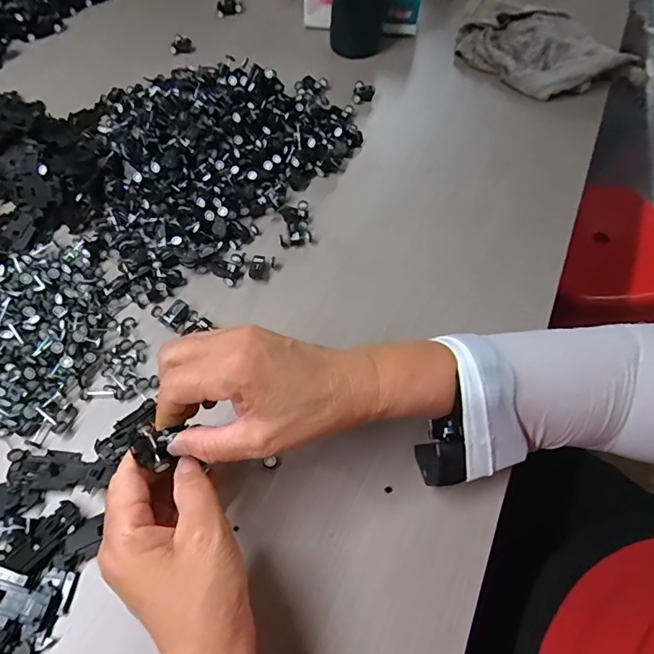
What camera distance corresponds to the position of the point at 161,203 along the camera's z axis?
45.2cm

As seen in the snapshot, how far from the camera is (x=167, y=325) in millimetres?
381

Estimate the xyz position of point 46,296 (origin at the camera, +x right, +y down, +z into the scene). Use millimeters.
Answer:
(-237, -25, 367)

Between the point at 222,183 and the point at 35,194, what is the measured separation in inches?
7.35

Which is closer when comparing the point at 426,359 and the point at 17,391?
the point at 426,359

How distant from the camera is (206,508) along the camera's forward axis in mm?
235

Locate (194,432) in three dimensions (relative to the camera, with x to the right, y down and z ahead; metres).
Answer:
(-0.079, 0.063, 0.258)

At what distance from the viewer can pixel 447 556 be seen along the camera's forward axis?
1.008ft

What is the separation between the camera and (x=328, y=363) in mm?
269

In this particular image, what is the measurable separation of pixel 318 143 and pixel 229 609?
1.500 feet

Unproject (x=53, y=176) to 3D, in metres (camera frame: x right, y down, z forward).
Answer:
(-0.267, -0.145, 0.432)

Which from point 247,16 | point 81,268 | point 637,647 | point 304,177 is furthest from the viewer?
point 247,16

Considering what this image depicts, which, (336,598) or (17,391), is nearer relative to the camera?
(336,598)

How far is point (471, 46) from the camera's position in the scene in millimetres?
637

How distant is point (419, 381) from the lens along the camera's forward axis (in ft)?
0.91

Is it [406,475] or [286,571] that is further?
[406,475]

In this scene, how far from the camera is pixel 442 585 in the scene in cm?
29.9

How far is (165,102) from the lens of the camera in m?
0.48

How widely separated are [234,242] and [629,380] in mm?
341

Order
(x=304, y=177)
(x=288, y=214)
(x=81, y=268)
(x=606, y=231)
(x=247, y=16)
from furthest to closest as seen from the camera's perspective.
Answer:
(x=606, y=231), (x=247, y=16), (x=304, y=177), (x=288, y=214), (x=81, y=268)

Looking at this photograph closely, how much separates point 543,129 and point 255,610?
0.68 metres

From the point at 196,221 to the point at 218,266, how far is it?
53 mm

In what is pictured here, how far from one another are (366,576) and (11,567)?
0.23m
